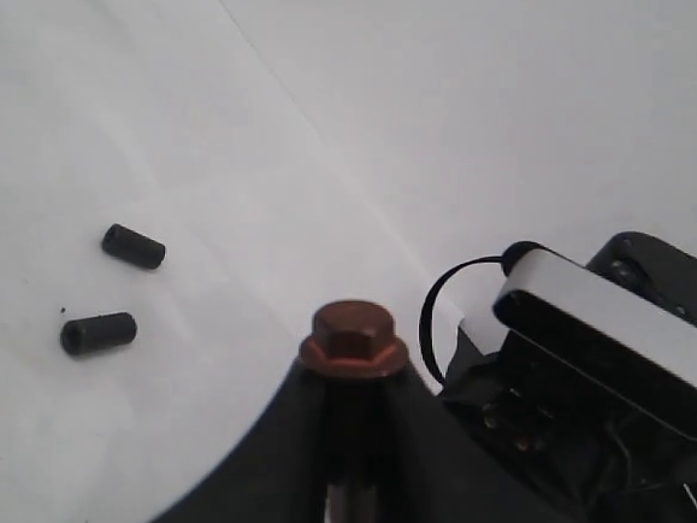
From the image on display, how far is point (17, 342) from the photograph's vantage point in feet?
0.912

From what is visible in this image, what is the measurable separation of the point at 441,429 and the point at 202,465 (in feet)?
0.852

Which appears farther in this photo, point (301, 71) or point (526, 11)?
point (301, 71)

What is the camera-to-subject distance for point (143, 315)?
0.347 metres

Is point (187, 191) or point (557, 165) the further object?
point (557, 165)

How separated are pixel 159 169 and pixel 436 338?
1.163 feet

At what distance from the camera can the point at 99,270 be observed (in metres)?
0.341

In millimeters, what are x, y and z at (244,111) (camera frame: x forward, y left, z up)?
(626, 110, 160)

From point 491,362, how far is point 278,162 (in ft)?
1.385

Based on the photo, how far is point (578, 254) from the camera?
0.684m

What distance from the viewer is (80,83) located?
433mm

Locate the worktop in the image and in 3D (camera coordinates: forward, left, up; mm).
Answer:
[501, 94], at (675, -175, 191)

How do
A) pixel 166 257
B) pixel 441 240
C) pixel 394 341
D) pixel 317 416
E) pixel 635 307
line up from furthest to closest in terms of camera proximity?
1. pixel 441 240
2. pixel 166 257
3. pixel 635 307
4. pixel 394 341
5. pixel 317 416

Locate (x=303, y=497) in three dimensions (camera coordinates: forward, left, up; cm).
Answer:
(7.2, 0.5, -2.8)

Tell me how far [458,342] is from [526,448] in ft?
1.681

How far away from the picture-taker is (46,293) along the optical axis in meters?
0.306

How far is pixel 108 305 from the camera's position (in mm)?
332

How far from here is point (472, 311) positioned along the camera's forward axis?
29.86 inches
